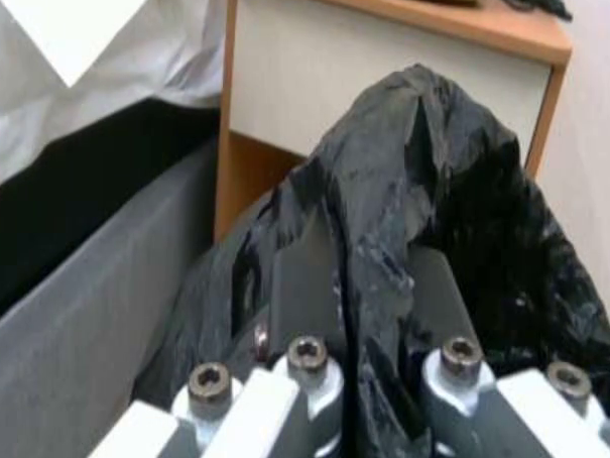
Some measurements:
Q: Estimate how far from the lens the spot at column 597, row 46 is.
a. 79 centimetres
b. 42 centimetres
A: a. 79 centimetres
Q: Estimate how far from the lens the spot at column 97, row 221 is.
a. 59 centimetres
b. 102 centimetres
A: a. 59 centimetres
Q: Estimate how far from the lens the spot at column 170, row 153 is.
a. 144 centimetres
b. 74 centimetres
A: b. 74 centimetres
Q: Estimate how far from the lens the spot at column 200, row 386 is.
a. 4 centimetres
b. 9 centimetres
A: b. 9 centimetres
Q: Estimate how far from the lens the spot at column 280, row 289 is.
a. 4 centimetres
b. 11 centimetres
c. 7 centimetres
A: b. 11 centimetres
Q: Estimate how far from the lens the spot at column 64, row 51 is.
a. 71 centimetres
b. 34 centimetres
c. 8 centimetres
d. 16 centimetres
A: b. 34 centimetres
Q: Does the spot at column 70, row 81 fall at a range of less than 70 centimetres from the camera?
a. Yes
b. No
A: a. Yes
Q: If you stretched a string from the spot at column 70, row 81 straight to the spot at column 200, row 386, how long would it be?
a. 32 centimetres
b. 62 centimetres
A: a. 32 centimetres
